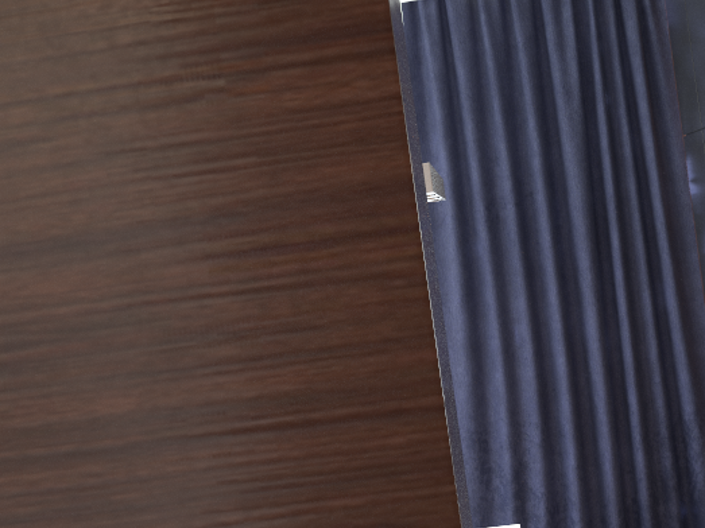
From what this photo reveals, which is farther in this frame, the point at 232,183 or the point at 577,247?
the point at 577,247

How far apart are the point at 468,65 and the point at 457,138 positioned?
0.27 meters

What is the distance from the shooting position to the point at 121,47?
45 centimetres

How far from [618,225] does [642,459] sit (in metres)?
0.86

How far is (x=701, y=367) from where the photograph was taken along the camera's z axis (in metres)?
4.33

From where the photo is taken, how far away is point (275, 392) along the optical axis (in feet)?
1.48

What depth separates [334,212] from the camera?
45 cm

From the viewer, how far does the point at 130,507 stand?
0.46m

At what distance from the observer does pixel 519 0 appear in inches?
169

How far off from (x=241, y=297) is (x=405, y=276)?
0.06m

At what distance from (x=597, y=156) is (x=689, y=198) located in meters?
0.36

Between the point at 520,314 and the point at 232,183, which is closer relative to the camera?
the point at 232,183

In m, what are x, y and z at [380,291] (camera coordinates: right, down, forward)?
(0.01, 0.01, 0.44)

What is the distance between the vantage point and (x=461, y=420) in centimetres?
440

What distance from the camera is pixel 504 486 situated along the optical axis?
440cm

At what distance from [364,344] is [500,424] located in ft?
13.2

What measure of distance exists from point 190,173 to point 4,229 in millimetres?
75

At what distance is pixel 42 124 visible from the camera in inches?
17.9

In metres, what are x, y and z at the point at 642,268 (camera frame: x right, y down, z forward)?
(1.06, 0.02, 4.31)

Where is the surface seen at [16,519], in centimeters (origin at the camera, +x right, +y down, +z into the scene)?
(-13, 10, 46)
